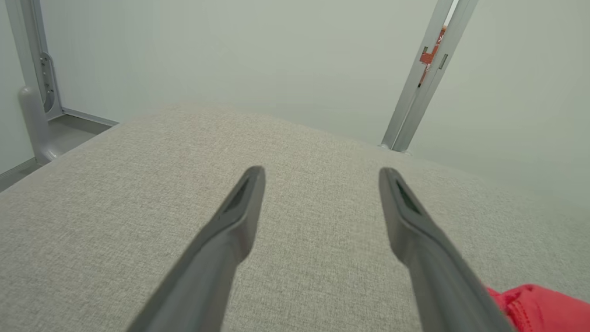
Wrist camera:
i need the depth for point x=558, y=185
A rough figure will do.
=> 29 in
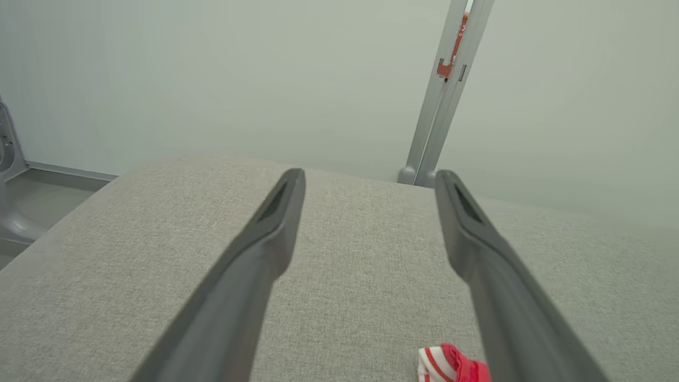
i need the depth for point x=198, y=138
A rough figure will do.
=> 31 in
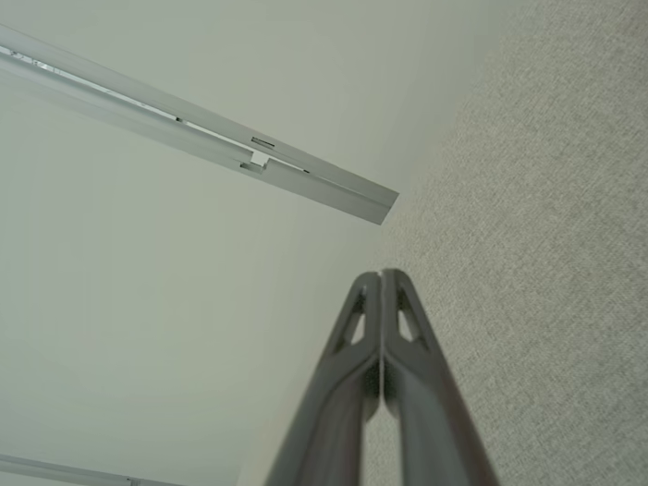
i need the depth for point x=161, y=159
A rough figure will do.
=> 30 in
